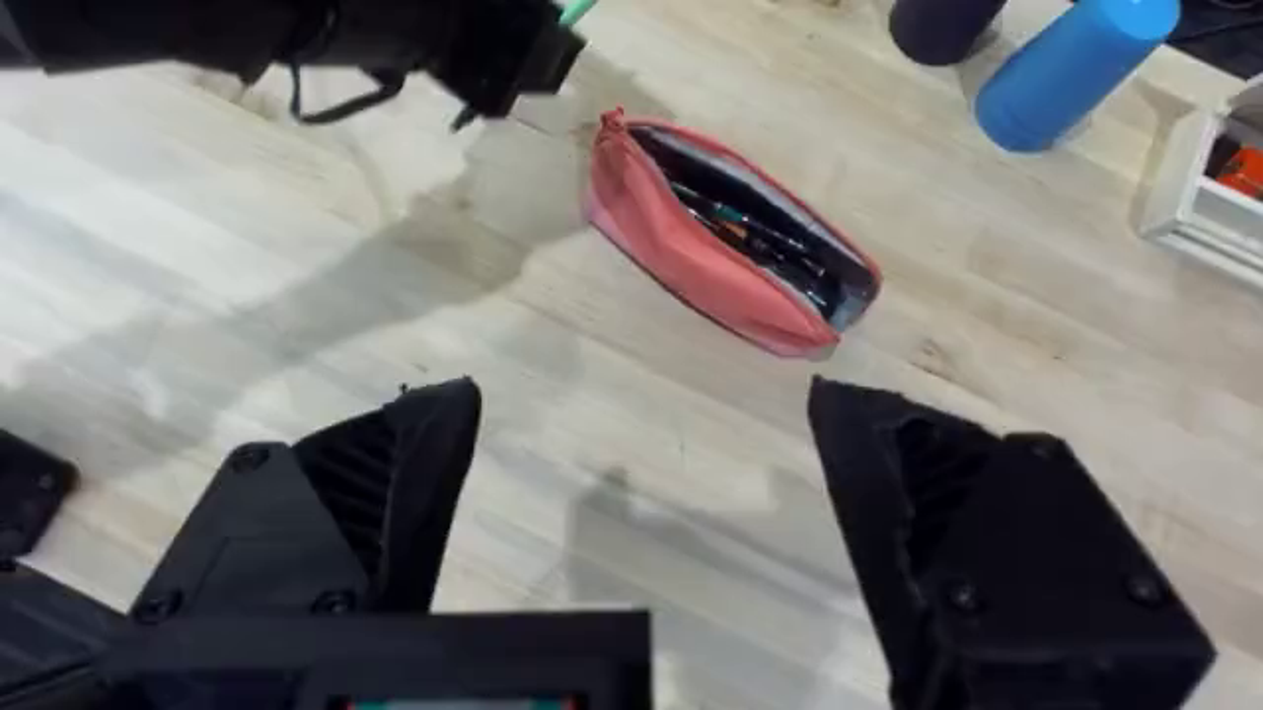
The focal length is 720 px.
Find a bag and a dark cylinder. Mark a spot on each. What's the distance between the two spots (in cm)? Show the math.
Bag: pixel (735, 245), depth ≈ 51.0 cm
Dark cylinder: pixel (932, 42), depth ≈ 58.5 cm
Difference in the image plane ≈ 24.4 cm
Depth difference = 58.5 - 51.0 = 7.5 cm
Total distance = √(difference in the image plane² + depth difference²) = √(24.4² + 7.5²) = 25.5 cm
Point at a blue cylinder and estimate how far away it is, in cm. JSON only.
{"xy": [1062, 71], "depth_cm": 51.2}
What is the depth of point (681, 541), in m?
0.528
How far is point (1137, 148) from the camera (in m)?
0.605
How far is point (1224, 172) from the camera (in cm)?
56.3
